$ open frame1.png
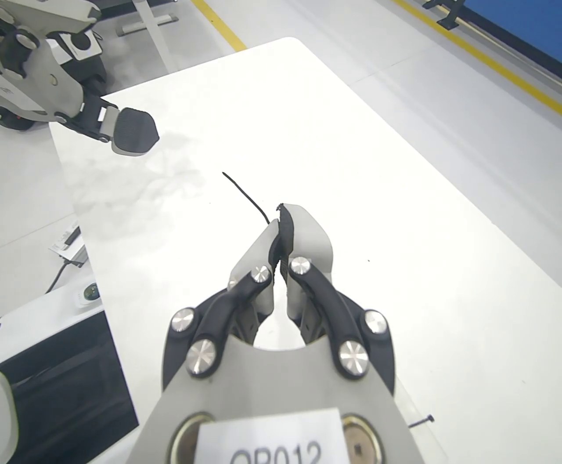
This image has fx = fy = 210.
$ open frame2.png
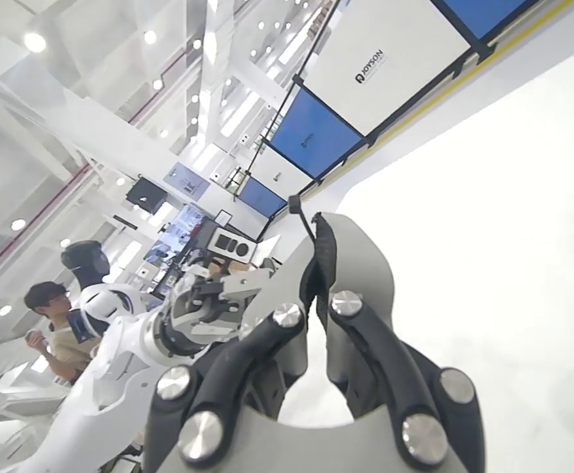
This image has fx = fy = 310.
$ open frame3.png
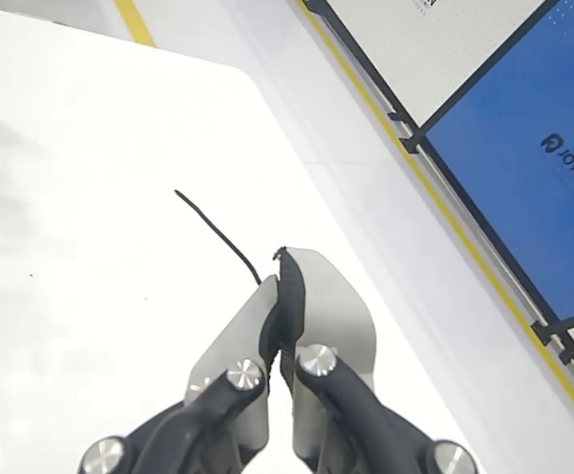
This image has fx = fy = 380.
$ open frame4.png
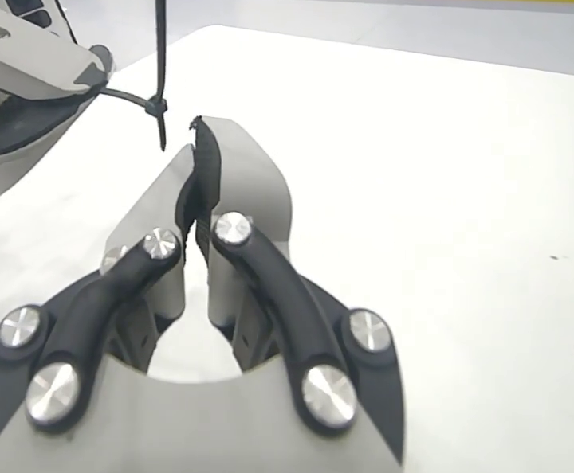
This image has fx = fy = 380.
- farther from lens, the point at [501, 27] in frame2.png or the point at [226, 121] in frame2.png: the point at [226, 121] in frame2.png
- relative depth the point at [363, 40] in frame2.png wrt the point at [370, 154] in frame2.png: -0.594 m
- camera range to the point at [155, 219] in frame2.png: 5.944 m
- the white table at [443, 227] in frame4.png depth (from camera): 0.284 m
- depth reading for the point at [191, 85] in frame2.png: 6.861 m
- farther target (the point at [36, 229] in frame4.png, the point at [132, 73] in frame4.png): the point at [132, 73] in frame4.png
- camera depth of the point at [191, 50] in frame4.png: 0.512 m
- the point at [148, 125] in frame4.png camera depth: 0.390 m
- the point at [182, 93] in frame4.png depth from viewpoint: 0.430 m
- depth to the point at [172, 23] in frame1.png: 1.548 m
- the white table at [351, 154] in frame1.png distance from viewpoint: 0.380 m
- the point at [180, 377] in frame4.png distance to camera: 0.229 m
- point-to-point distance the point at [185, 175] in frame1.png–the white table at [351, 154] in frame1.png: 0.311 m
